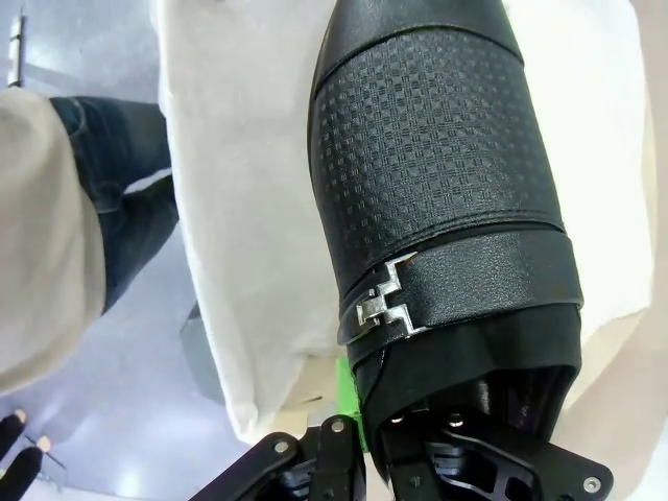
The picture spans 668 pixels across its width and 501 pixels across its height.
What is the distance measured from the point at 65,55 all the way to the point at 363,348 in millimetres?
1339

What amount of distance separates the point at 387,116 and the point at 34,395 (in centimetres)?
207.5

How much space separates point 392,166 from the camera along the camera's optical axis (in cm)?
10.5

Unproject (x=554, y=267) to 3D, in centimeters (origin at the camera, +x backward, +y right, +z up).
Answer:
(-9.4, 6.0, 0.1)

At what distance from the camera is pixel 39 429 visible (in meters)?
1.406

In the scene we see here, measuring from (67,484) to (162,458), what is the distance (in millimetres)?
892

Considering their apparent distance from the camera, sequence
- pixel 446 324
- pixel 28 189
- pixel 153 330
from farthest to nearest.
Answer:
pixel 153 330
pixel 28 189
pixel 446 324

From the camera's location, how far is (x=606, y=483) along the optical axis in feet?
0.209

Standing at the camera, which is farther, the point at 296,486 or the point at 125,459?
the point at 125,459

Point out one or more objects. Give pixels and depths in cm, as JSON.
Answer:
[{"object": "buckle", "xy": [385, 306], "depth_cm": 10.0}]

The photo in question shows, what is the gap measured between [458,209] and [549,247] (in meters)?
0.029

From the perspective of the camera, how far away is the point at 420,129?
0.102 m

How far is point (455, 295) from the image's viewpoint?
0.305ft

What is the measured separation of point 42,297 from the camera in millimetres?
282

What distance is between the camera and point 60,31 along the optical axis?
0.794 metres

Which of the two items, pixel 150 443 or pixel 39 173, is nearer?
pixel 39 173

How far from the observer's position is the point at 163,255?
3.915 ft

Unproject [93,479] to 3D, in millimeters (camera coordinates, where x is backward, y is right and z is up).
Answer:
(-1494, -1334, -1123)
